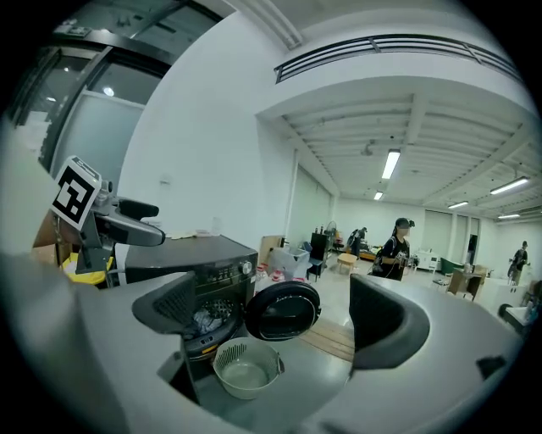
[request] Which one is closer to the lens, the spot at pixel (204, 232) or the spot at pixel (242, 207), in this image?
[reply] The spot at pixel (204, 232) is the nearer one.
[request] What's the straight distance from the spot at pixel (242, 207) over to the spot at pixel (325, 118)?
[reply] Looks like 6.0 ft.
[request] The spot at pixel (185, 180) vs the spot at pixel (325, 118), which is nearer the lens?
[reply] Should be the spot at pixel (185, 180).
[request] What's the camera's distance to the spot at pixel (329, 115)?
[reply] Roughly 4.9 ft from the viewpoint.
[request] How far into the scene is the spot at pixel (190, 230), counting from the camera?
[reply] About 3.6 ft from the camera.
[request] Estimate depth: the spot at pixel (374, 125).
[reply] 4.4 ft.
